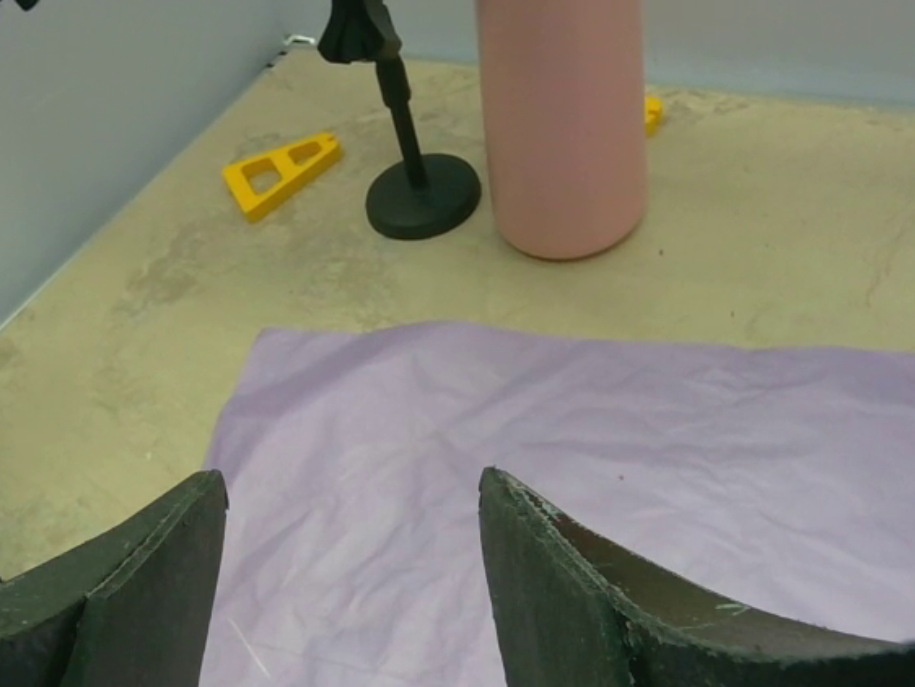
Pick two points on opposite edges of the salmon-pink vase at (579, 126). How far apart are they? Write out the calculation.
True size ≈ 11.3 cm
Opposite edges: (485, 131), (644, 124)
Size in the image = √((644 − 485)² + (131 − 124)²) = 159 px
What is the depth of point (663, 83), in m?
0.680
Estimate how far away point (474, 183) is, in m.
0.652
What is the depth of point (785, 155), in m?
0.583
